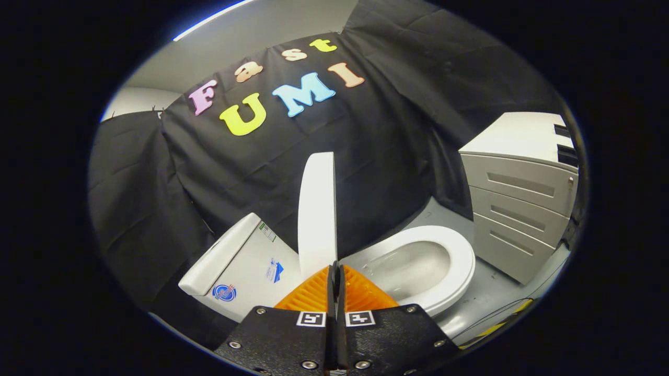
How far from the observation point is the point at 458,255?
0.946ft

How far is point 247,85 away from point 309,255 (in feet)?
3.875

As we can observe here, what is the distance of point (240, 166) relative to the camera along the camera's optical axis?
32.25 inches

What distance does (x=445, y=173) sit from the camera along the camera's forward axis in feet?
3.203

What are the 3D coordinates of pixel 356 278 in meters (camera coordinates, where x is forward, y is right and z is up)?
(0.115, 0.012, -0.073)

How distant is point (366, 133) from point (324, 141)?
25.5 centimetres

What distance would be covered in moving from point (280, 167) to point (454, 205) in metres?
1.101

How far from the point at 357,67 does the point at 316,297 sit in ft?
4.342

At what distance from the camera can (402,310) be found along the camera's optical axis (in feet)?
0.205

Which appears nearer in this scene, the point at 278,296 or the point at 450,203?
the point at 278,296

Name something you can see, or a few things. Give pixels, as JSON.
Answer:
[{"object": "toilet lid", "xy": [316, 209]}, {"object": "bowl", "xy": [418, 266]}]

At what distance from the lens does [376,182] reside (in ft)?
3.342

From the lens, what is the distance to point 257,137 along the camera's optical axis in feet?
2.693

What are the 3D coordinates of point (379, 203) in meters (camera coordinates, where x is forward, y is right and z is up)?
(1.050, 0.237, -0.065)

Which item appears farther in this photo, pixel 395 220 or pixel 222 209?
pixel 395 220

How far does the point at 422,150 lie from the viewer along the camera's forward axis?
3.352ft

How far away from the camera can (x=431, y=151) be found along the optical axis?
98.3cm

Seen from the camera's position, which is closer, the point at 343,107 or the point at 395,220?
the point at 343,107
